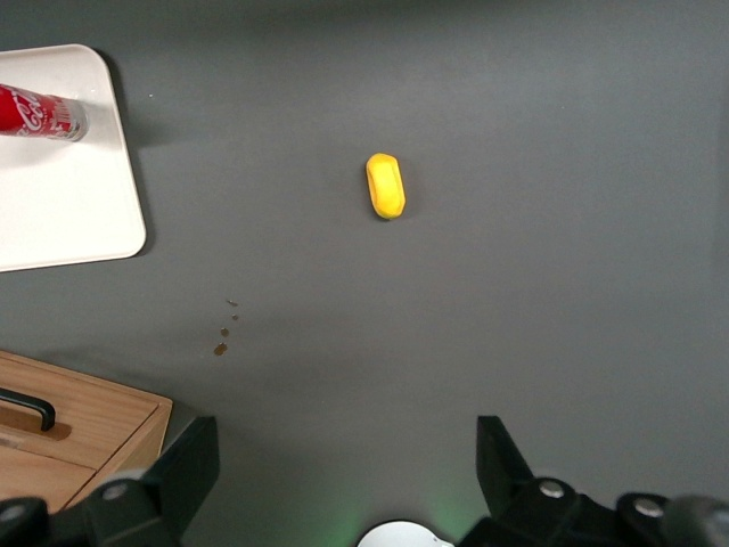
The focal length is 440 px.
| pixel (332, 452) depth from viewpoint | 67.7 centimetres |
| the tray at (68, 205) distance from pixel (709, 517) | 70.4 centimetres |
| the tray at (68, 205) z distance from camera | 58.1 centimetres |
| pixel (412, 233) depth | 60.1 centimetres |
